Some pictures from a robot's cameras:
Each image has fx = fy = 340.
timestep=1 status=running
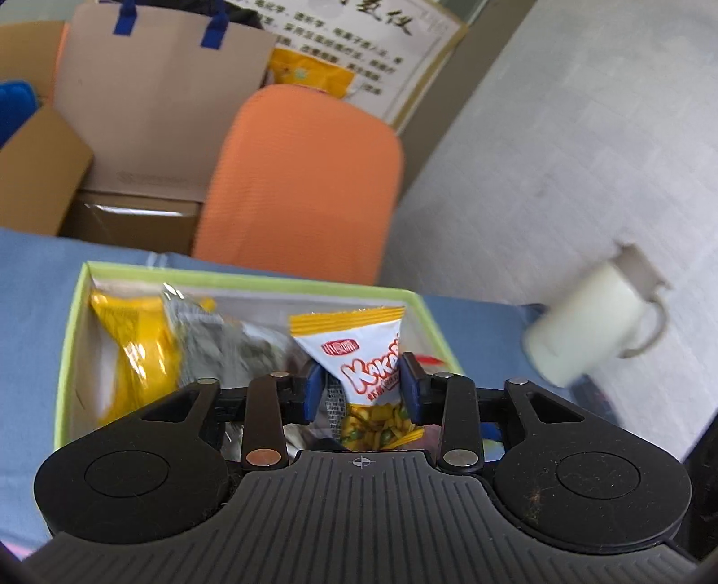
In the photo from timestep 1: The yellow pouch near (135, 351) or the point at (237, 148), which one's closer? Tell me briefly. The closer one is the yellow pouch near (135, 351).
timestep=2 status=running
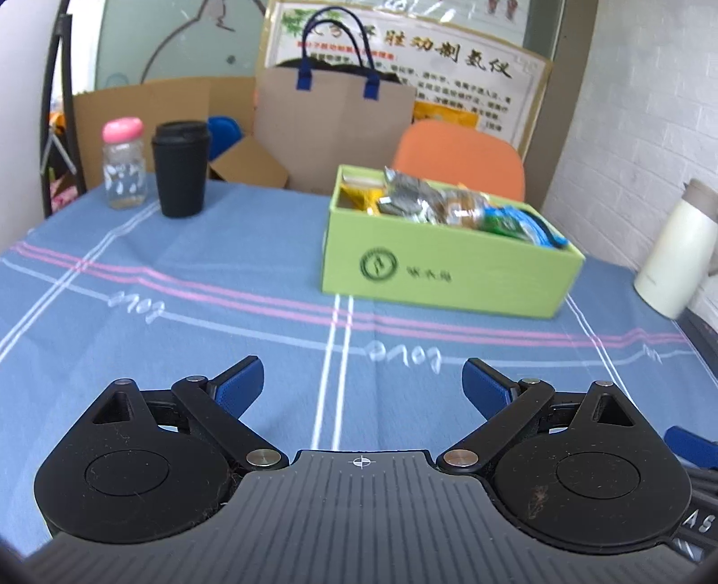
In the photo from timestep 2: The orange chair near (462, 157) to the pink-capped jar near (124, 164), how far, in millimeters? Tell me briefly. Somewhere around 739 mm.
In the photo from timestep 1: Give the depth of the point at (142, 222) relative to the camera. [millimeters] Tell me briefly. Estimated at 575 mm.
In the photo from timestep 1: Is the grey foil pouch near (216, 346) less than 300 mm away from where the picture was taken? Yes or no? Yes.
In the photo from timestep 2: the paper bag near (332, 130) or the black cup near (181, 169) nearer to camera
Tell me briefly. The black cup sits closer.
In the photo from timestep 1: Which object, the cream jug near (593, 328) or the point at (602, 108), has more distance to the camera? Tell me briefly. The point at (602, 108) is further.
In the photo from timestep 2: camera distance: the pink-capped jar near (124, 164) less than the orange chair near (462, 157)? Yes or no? Yes.
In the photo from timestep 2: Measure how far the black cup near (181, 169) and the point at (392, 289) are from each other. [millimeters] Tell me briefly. About 316 mm, straight-line.
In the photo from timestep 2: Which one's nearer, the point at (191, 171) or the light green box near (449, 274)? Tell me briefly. Looks like the light green box near (449, 274).
